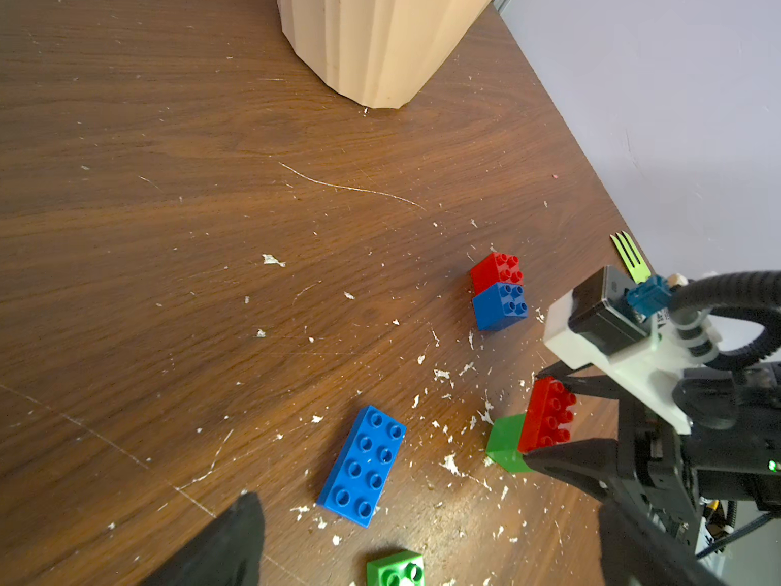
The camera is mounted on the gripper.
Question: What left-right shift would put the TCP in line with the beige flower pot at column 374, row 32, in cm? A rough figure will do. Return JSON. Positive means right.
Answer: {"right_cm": -4}

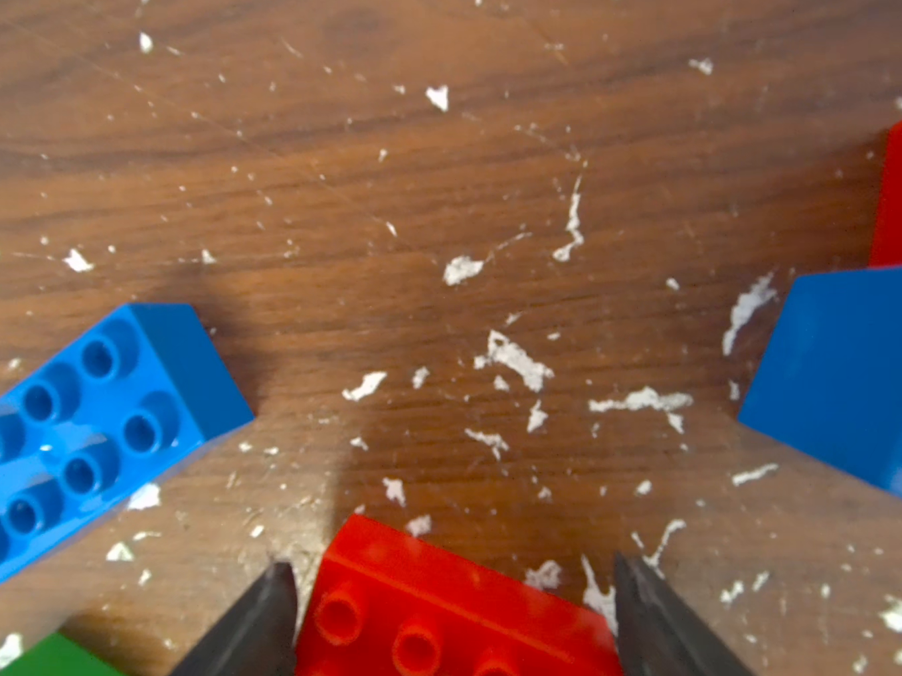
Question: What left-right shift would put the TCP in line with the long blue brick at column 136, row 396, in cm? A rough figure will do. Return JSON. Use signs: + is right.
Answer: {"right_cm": -6}

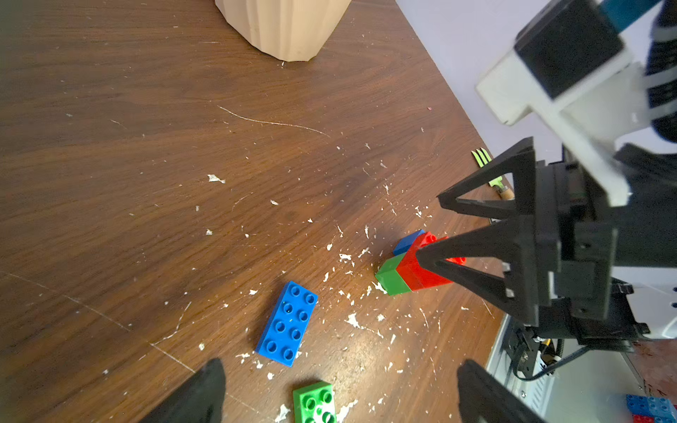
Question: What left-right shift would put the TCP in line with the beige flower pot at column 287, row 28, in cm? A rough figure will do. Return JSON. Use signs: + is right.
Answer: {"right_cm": -6}

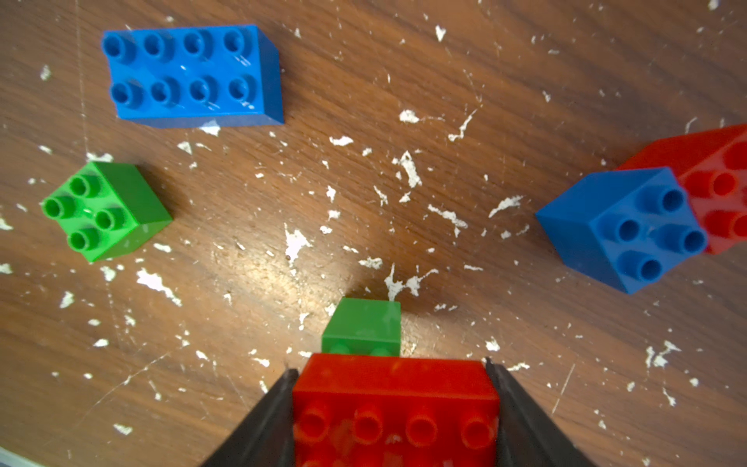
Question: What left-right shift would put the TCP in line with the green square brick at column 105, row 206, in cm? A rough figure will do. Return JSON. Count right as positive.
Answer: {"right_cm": -13}

